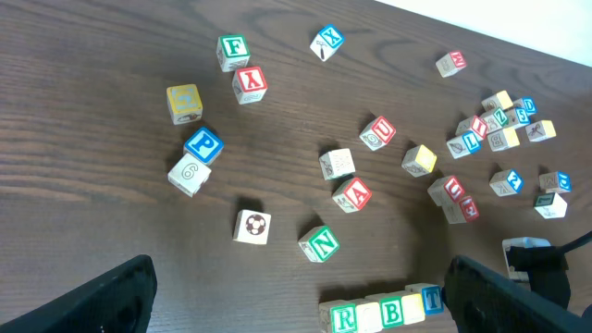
width of the yellow block near (x=183, y=98) in scene	3 centimetres
the pale block near (x=253, y=221) width across	3 centimetres
